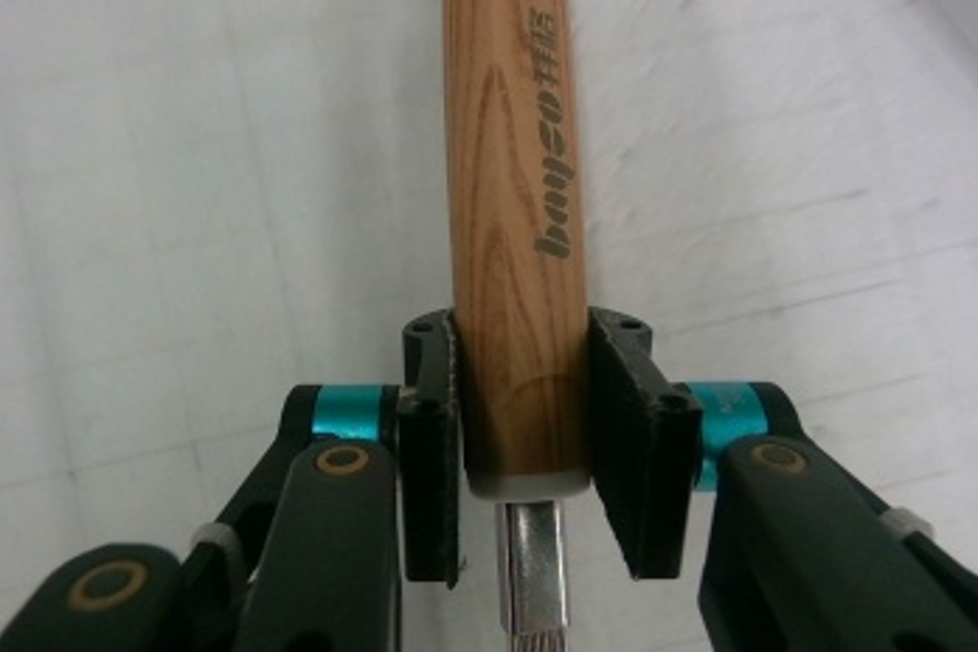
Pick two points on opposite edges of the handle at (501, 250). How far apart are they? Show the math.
Actual size ≈ 1.8 cm
Opposite edges: (455, 253), (584, 245)
Size in the image = √((584 - 455)² + (253 - 245)²) = 129 px
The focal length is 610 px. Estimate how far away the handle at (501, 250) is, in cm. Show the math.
Depth = focal length · actual size / size in the image = 610 · 1.8 / 129 = 8.5 cm
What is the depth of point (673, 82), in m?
0.125
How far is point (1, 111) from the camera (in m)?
0.121
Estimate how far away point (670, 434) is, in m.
0.066
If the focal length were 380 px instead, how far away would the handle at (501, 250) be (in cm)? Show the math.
Depth = focal length · actual size / size in the image = 380 · 1.8 / 129 = 5.3 cm
